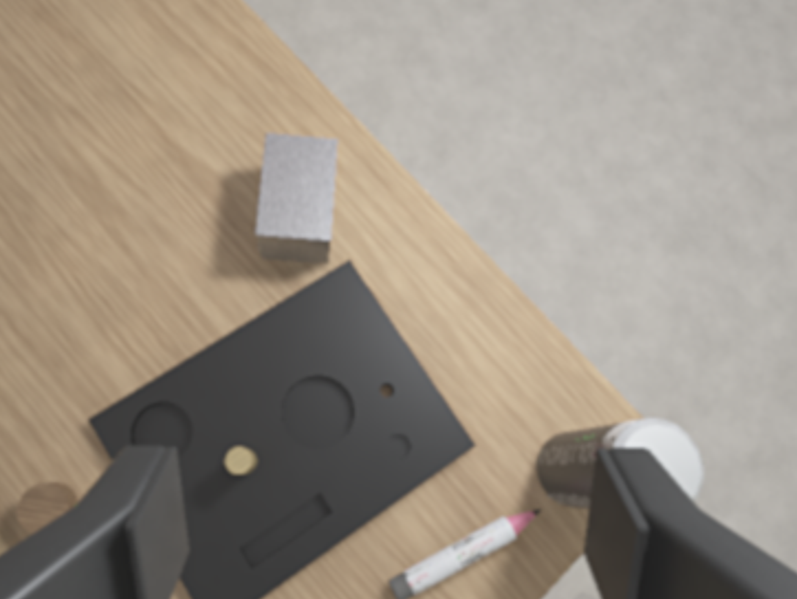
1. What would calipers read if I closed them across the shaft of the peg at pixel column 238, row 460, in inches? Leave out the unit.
0.6
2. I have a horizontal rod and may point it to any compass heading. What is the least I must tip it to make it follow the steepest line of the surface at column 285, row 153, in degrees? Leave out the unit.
0
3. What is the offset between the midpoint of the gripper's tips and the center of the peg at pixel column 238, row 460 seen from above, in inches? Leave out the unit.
2.3
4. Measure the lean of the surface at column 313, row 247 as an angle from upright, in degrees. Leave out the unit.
2
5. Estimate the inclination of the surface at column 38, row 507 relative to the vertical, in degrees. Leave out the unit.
90
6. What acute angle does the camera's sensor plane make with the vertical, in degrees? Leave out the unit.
74
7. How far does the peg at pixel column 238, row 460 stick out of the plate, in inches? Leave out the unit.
1.5
